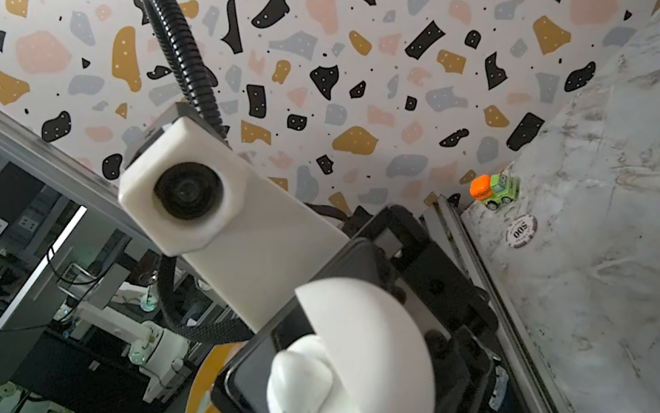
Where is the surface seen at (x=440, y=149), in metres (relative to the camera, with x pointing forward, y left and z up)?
(0.703, -0.162, 0.078)

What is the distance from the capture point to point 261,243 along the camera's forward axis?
192mm

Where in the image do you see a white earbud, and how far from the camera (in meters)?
[301,392], 0.114 meters

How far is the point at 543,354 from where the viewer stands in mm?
439

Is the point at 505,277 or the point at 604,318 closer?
the point at 604,318

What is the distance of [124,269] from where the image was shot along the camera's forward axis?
872 millimetres

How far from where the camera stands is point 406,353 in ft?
0.325

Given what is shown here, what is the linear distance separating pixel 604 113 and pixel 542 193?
10.9 cm

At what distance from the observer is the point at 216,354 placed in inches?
39.13

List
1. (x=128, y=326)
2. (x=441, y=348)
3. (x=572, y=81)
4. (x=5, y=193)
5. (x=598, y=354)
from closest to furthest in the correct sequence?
(x=441, y=348)
(x=598, y=354)
(x=572, y=81)
(x=5, y=193)
(x=128, y=326)

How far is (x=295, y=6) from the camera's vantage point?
2.054 ft

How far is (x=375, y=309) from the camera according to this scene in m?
0.105

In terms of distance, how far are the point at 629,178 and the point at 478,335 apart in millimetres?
355

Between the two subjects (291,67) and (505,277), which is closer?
(505,277)

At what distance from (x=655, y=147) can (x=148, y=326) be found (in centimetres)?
119.8

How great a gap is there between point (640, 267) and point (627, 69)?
255mm

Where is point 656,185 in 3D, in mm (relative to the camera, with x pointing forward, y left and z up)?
(428, -296, 18)

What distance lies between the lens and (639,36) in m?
0.551
